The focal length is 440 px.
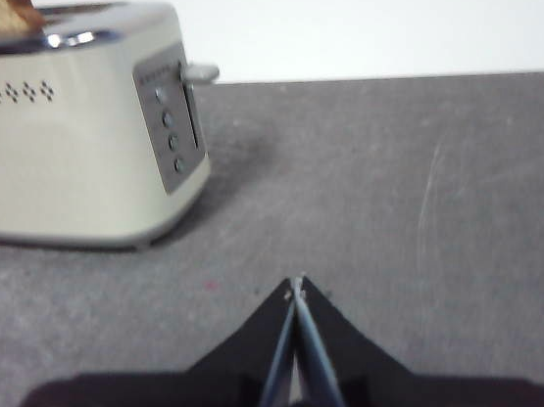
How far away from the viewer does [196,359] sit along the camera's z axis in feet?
0.915

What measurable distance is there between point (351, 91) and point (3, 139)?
19.54 inches

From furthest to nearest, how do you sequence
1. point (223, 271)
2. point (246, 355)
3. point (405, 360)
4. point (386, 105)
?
point (386, 105) → point (223, 271) → point (405, 360) → point (246, 355)

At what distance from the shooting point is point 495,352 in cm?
25.5

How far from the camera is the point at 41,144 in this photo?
0.329 m

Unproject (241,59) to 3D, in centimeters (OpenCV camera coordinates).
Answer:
(-5.3, -25.3, 77.9)

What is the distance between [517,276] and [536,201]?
0.111 meters

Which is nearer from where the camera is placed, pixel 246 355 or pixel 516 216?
pixel 246 355

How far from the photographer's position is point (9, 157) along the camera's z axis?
0.342 meters

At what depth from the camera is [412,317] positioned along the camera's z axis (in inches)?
11.22

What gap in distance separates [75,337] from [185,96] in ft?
0.682

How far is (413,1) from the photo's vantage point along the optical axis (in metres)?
0.676

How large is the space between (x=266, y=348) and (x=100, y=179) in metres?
0.286

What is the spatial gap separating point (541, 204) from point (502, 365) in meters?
0.188

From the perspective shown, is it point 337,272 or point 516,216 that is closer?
point 337,272

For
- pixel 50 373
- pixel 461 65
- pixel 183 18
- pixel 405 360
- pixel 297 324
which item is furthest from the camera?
pixel 183 18

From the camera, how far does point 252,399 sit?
67 mm

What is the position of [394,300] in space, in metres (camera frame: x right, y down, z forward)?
(0.084, 0.067, 0.300)

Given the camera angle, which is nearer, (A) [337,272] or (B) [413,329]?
(B) [413,329]

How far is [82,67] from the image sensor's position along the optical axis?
298 millimetres

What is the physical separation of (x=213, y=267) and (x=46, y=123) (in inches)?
6.20

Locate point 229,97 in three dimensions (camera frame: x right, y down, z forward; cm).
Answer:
(-6.9, -17.5, 72.9)

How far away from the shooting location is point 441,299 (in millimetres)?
296
